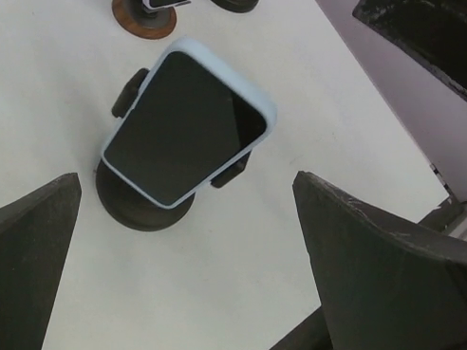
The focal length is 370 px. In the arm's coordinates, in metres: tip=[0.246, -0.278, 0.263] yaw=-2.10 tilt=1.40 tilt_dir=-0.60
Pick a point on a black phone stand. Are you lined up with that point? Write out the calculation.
Black phone stand: at (122, 202)
Going straight down, the gripper lands at: (87, 266)
Error right in the picture ≈ 0.027 m
Error up in the picture ≈ 0.063 m
Picture right, in the arm's axes = (cos(yaw), sin(yaw)) = (cos(-2.10), sin(-2.10)) = (-0.505, -0.863)
Picture up, in the arm's axes = (-sin(yaw), cos(yaw)) = (0.863, -0.505)
Move = error right * picture right + error up * picture up = 0.027 * (-0.505, -0.863) + 0.063 * (0.863, -0.505) = (0.041, -0.055) m
Target = tip + move = (0.246, -0.278) + (0.041, -0.055) = (0.287, -0.333) m
Distance to move = sqrt(0.041^2 + (-0.055)^2) = 0.069 m
Lined up (within 0.02 m)? 0.069 >= 0.02, so no
